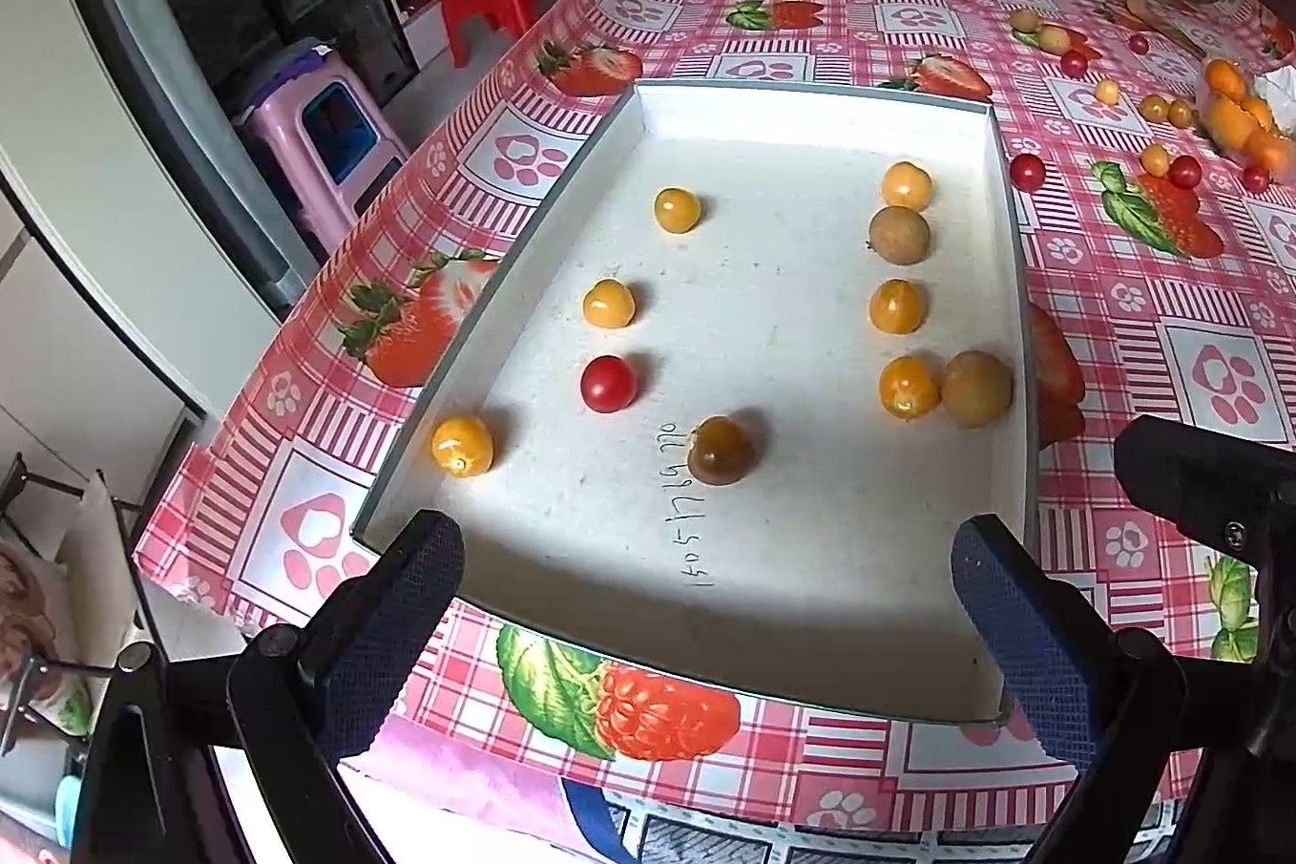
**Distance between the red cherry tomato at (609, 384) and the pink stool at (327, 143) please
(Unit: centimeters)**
137.3 cm.

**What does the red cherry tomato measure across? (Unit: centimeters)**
2.4 cm.

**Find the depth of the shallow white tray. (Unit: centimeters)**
30.2 cm.

